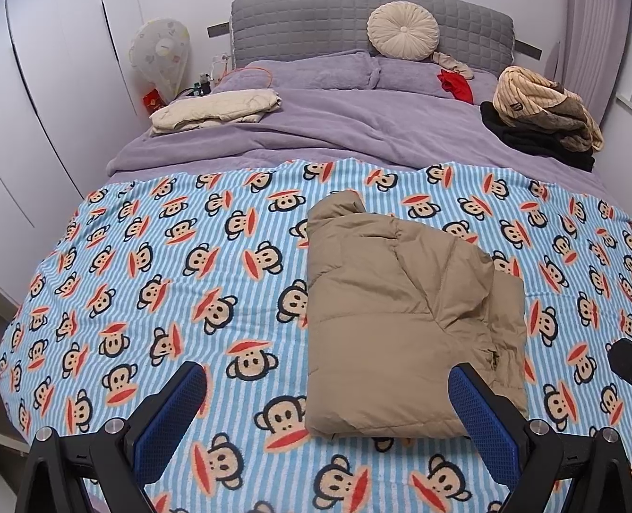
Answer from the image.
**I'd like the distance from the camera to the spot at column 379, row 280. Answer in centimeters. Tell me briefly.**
Estimated at 33.7cm.

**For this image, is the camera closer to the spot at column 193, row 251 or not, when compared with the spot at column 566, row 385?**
nope

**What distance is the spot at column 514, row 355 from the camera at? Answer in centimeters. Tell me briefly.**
Estimated at 28.3cm.

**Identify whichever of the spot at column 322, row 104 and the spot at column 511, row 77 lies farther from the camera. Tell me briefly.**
The spot at column 322, row 104, by depth.

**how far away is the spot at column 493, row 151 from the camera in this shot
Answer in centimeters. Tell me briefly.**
Somewhere near 71.2cm.

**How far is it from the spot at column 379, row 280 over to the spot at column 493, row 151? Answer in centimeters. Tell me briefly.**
~67.9cm

